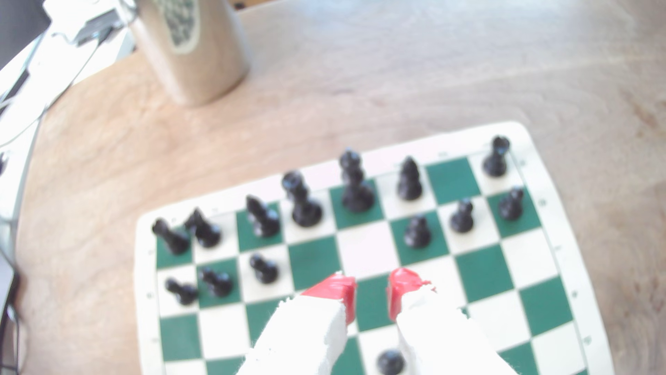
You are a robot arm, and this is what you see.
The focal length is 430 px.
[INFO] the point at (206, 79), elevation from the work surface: 26 mm
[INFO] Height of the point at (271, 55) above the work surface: 0 mm
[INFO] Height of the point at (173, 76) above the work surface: 43 mm
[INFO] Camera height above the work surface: 280 mm
